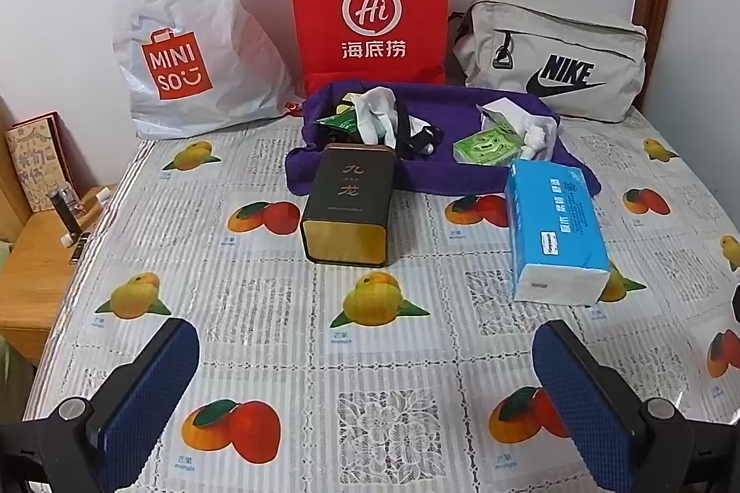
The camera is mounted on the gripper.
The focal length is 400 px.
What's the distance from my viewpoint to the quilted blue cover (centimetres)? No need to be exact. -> no quilted blue cover in this image
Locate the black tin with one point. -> (348, 213)
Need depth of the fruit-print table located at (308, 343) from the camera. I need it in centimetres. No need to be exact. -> 33
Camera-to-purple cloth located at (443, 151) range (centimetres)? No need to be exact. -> 53
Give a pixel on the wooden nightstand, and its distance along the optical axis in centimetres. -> (39, 271), 59 cm
